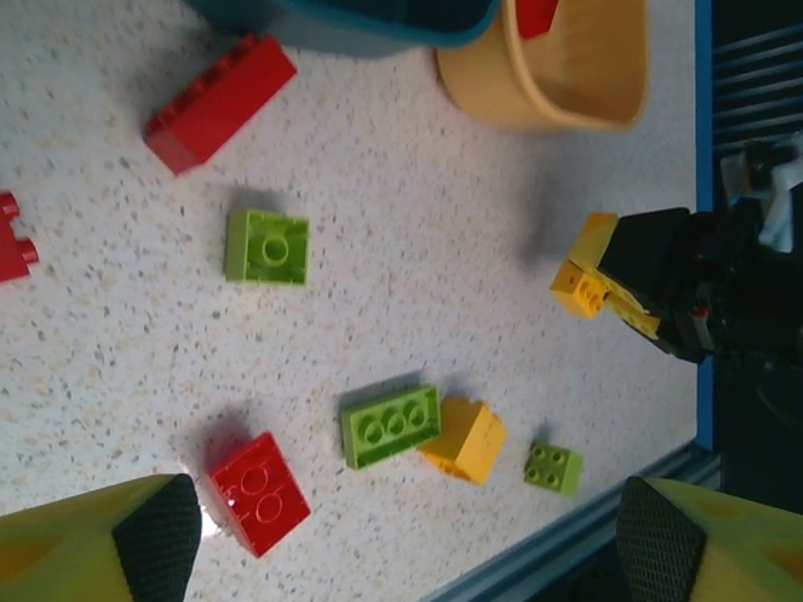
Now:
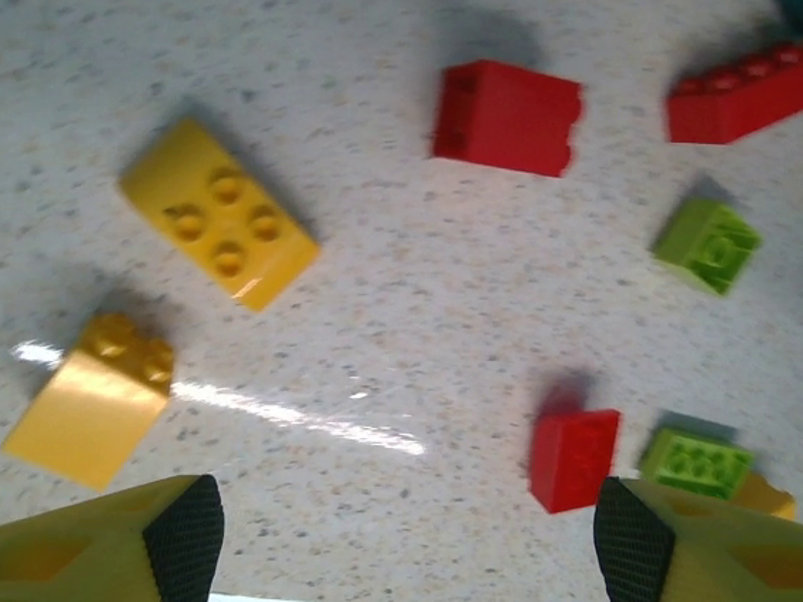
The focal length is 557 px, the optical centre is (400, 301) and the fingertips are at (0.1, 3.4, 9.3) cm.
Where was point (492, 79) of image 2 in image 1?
out of view
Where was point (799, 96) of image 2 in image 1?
[249, 96]
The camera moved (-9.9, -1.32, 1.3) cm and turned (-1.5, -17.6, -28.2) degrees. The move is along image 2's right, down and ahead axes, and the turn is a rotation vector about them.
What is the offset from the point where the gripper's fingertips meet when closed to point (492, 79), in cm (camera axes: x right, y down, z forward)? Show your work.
In image 1: out of view, so can't triangulate
Depth: about 17.3 cm
Right of the camera = (x - centre x) * depth / focal length = (492 - 400) * 17.3 / 557 = 2.9 cm
Down from the camera = (y - centre y) * depth / focal length = (79 - 301) * 17.3 / 557 = -6.9 cm
Offset = (right, down, depth) - fingertips = (2.9, -6.9, 17.3) - (0.1, 3.4, 9.3) = (2.8, -10.3, 8.0) cm
Between the fingers? no
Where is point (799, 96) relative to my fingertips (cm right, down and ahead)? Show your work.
In image 1: (249, 96)
Lens distortion: small
Corrected for the turn = (249, 96) rotated by (1.5, 17.6, 28.2) degrees = (534, 75)
Disparity in x = 534 - 799 = -265 px
Pixels from centre = 534 - 400 = 134 px
Depth = (focal length * move right - pixels from centre * move ahead) / disparity = (557 * (-9.9) - 134 * 1.3) / (-265) = (-5514.3 - 174.2) / (-265) = -5688.5 / (-265) = 21.5 cm
Right of the camera: about 15.6 cm
Down from the camera: about -8.0 cm
Offset = (right, down, depth) - fingertips = (15.6, -8.0, 21.5) - (0.1, 3.4, 9.3) = (15.5, -11.4, 12.2) cm
Between the fingers? no
